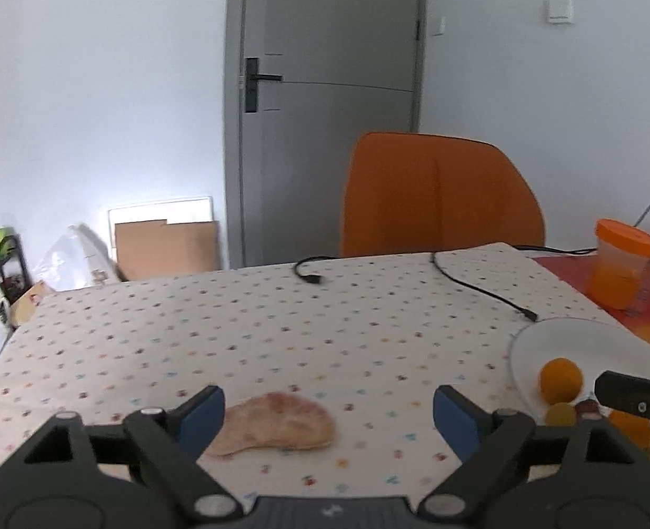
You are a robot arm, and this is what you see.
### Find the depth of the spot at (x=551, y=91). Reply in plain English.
Seen from the camera, the spot at (x=551, y=91) lies at a depth of 96.3 centimeters.

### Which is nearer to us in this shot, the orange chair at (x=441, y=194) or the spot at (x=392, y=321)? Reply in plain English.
Of the two, the orange chair at (x=441, y=194) and the spot at (x=392, y=321), the one nearest the camera is the spot at (x=392, y=321).

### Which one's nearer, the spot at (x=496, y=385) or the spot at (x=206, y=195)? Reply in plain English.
Comparing the spot at (x=496, y=385) and the spot at (x=206, y=195), the smaller distance from the camera belongs to the spot at (x=496, y=385).

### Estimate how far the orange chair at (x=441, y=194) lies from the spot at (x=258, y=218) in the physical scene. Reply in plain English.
Measured point to point, the spot at (x=258, y=218) and the orange chair at (x=441, y=194) are 105.5 centimeters apart.

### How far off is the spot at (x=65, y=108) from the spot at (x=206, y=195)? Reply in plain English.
The spot at (x=65, y=108) lies at a distance from the spot at (x=206, y=195) of about 75.8 centimeters.

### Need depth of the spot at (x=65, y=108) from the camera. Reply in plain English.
The spot at (x=65, y=108) appears at a camera distance of 127.3 centimeters.

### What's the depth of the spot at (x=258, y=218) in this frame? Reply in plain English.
The spot at (x=258, y=218) sits 170.0 centimeters from the camera.

